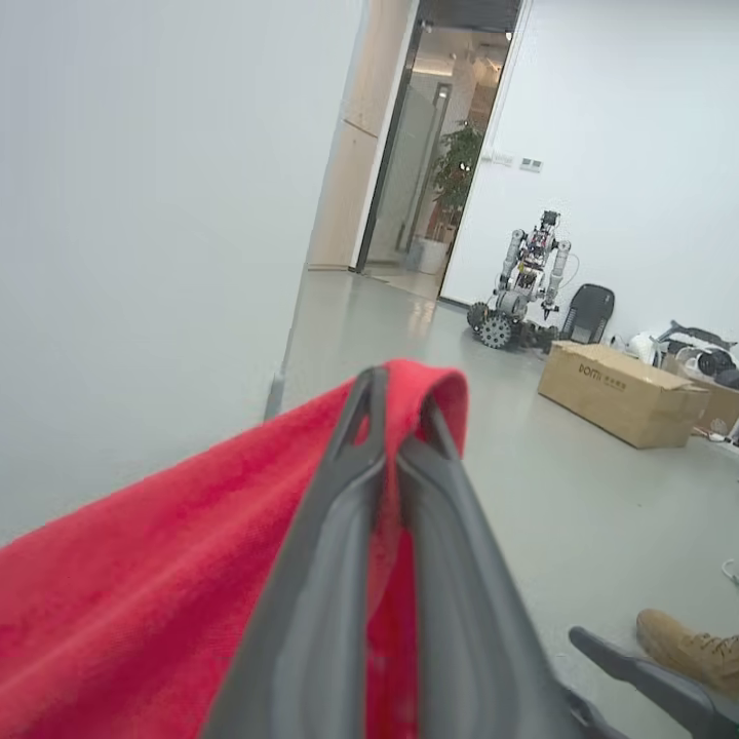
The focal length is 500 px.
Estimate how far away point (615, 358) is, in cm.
220.8
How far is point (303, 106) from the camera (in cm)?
96.9
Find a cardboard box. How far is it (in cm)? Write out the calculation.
Location: (645, 403)
Opposite edges: (546, 366), (694, 426)
Apparent size = sqrt((694 - 546)^2 + (426 - 366)^2) = 160 px
Actual size ≈ 65.0 cm
Distance from the camera = focal length * actual size / apparent size = 500 * 65.0 / 160 = 203.1 cm
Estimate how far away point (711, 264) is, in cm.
289.1
